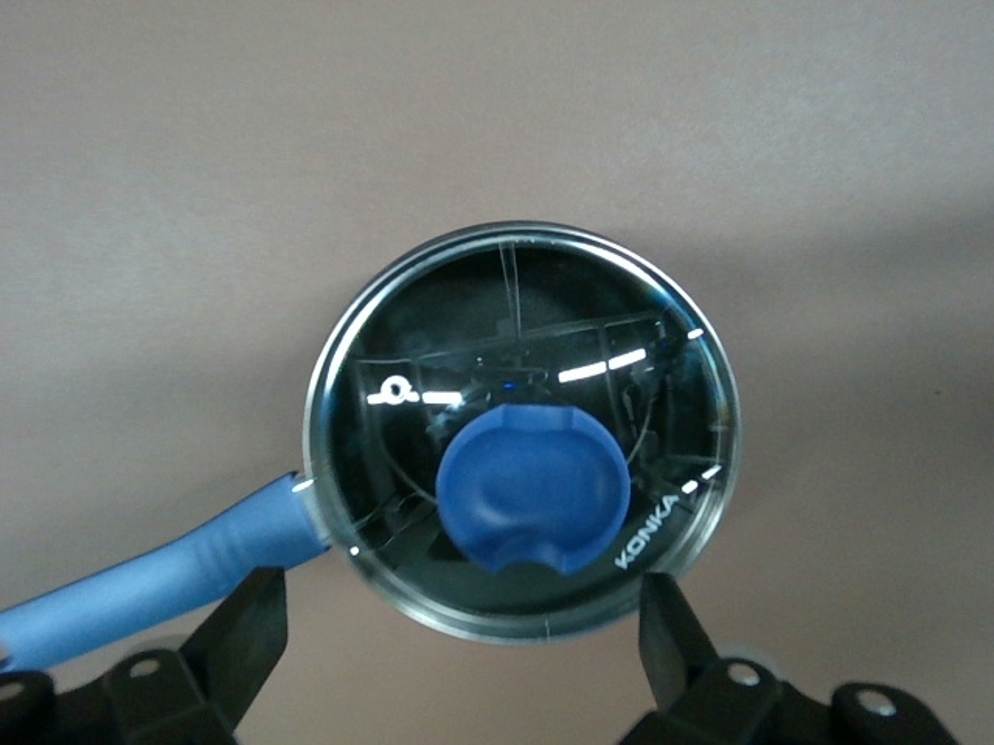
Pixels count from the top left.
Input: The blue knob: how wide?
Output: Roughly 6.2 cm
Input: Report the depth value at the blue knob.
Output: Roughly 19.3 cm
